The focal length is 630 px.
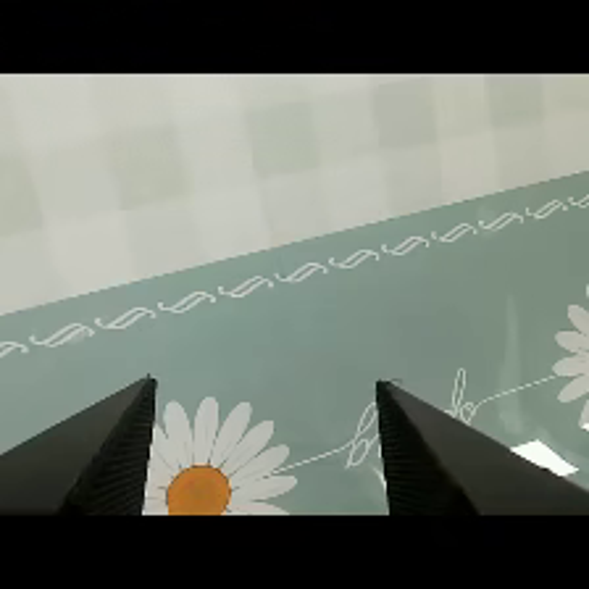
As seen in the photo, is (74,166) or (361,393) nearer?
(74,166)

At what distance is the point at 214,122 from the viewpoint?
0.350 metres

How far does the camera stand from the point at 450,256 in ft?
1.327

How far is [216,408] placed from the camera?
1.213 feet

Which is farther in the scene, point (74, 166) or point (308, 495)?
point (308, 495)

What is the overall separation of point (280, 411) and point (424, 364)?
3.96 inches

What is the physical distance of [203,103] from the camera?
1.139 ft

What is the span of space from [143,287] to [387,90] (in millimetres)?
186

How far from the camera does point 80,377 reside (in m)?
0.345

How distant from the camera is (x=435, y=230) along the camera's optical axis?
0.399 m

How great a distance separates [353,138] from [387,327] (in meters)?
0.118

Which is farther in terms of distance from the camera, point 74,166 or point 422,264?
point 422,264

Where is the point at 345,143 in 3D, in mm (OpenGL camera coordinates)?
(42, 96, -374)

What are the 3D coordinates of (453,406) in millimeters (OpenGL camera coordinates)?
(119, -67, -418)

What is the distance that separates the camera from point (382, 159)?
382 mm

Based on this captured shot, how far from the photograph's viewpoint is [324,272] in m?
0.380

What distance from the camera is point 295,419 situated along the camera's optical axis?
0.386 metres

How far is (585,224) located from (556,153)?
0.177 ft

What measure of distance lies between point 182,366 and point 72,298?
2.82 inches

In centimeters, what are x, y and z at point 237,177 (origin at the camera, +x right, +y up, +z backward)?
(-2.1, 7.2, -35.8)
